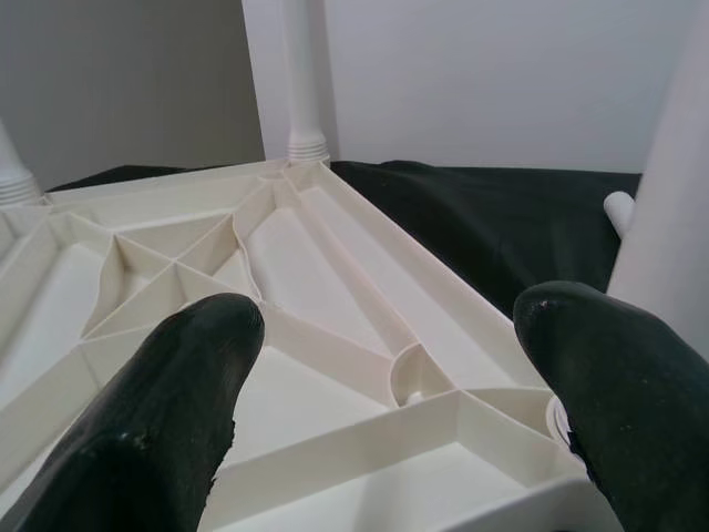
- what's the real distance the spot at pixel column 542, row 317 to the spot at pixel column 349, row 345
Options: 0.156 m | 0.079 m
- 0.156 m
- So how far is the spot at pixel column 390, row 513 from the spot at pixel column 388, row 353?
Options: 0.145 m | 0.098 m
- 0.098 m
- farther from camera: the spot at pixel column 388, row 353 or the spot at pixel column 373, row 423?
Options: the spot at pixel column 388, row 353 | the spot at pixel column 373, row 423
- the spot at pixel column 388, row 353
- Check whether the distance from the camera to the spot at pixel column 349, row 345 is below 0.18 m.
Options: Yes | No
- No
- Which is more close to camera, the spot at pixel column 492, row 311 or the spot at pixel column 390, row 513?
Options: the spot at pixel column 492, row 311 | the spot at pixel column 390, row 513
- the spot at pixel column 390, row 513
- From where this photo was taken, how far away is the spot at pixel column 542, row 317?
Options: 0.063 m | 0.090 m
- 0.090 m
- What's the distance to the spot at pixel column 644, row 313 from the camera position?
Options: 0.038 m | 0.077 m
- 0.077 m
